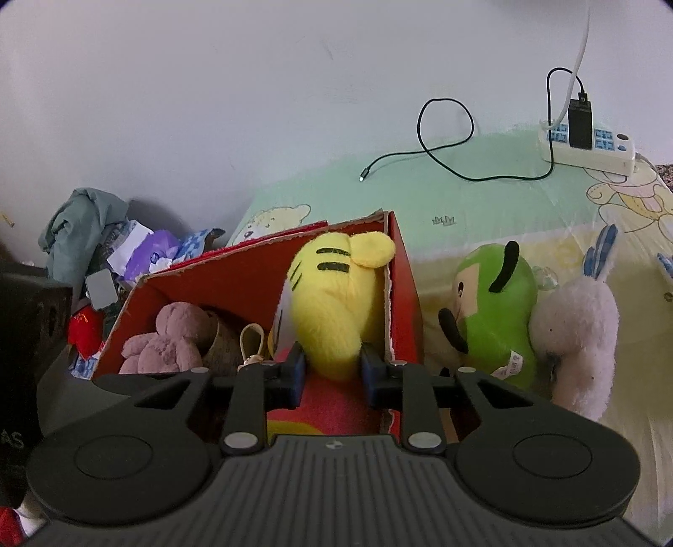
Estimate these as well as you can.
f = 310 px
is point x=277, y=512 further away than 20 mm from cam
Yes.
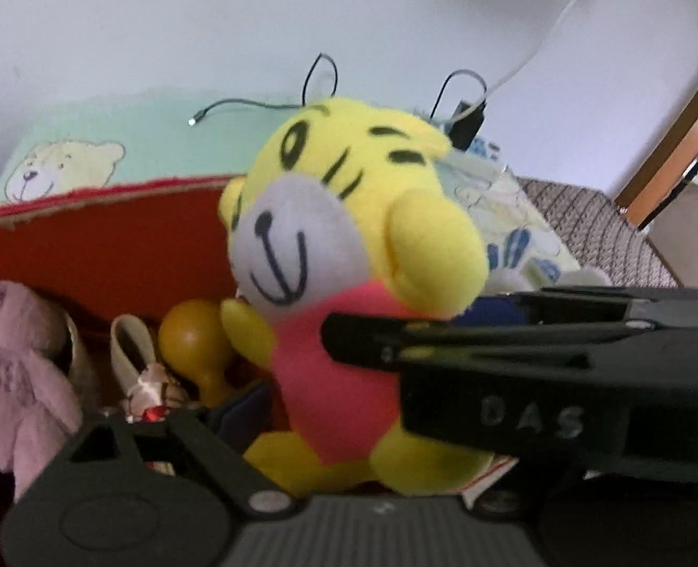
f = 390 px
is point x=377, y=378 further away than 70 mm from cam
Yes.
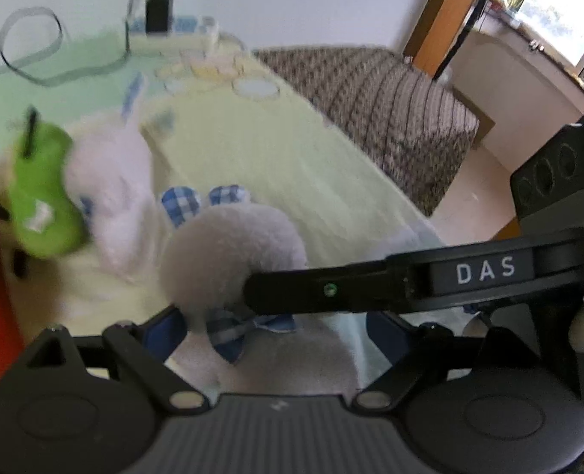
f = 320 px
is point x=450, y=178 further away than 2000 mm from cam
No.
